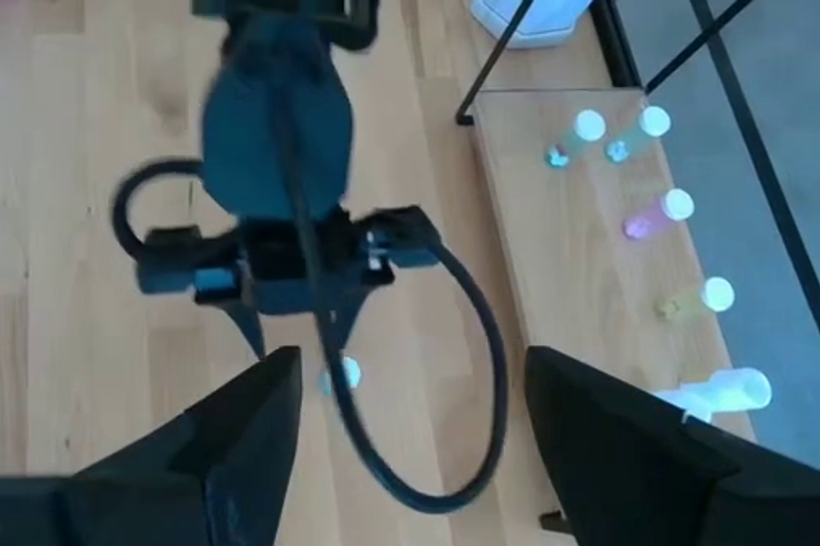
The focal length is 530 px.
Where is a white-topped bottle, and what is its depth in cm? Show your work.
Location: (652, 126)
Edge pixels: (612, 162), (664, 112)
Apparent span = √((664 − 612)² + (162 − 112)²) = 72 px
True span ≈ 6.4 cm
Distance = focal length × true span ÷ apparent span = 530 × 6.4 ÷ 72 = 47.1 cm
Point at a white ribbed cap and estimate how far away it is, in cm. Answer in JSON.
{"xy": [677, 202], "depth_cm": 44.4}
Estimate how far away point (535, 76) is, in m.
0.59
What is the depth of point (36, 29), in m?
0.51
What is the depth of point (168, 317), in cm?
45.0
